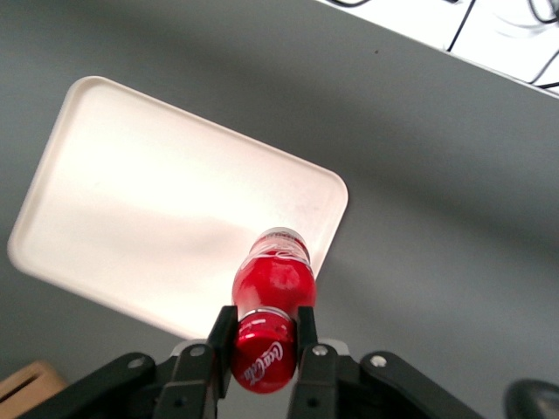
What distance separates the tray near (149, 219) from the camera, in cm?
About 43.4 cm.

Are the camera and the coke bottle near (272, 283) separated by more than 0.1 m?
yes

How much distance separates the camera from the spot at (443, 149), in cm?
43.9 cm, roughly.

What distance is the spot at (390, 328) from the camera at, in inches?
Depth: 17.5 in.

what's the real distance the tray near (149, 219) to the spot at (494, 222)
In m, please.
Just about 0.453 m.

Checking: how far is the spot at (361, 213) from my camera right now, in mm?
About 439 mm from the camera.

